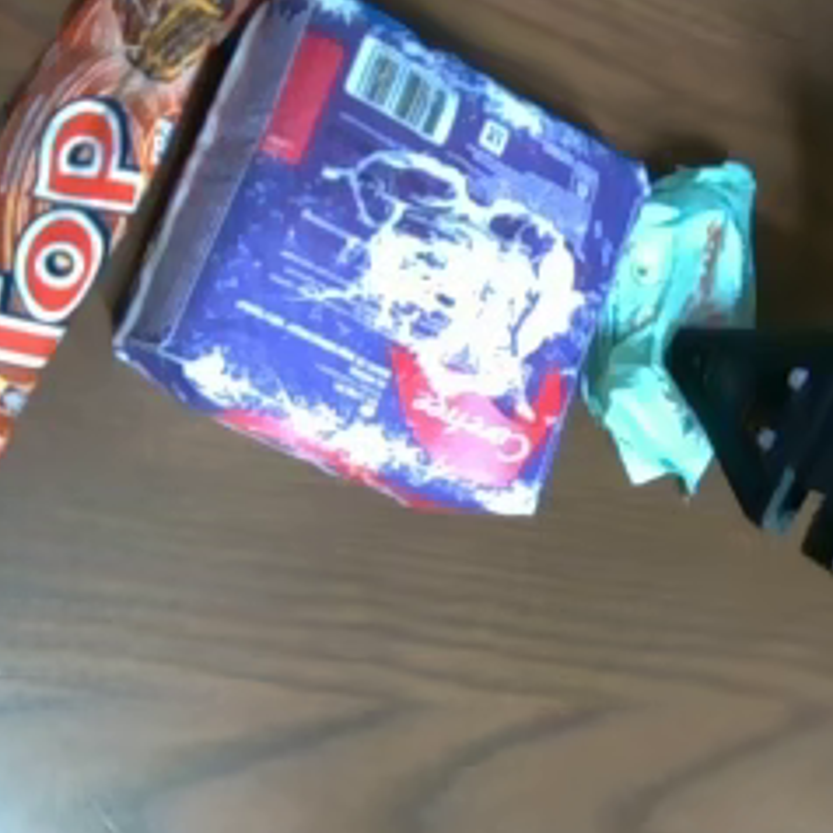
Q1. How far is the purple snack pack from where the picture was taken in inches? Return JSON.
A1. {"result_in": 12.5}

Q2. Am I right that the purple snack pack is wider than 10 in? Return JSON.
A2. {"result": false}

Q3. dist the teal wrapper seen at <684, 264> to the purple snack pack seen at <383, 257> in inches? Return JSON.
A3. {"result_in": 4.8}

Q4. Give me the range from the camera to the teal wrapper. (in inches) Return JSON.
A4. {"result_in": 15.3}

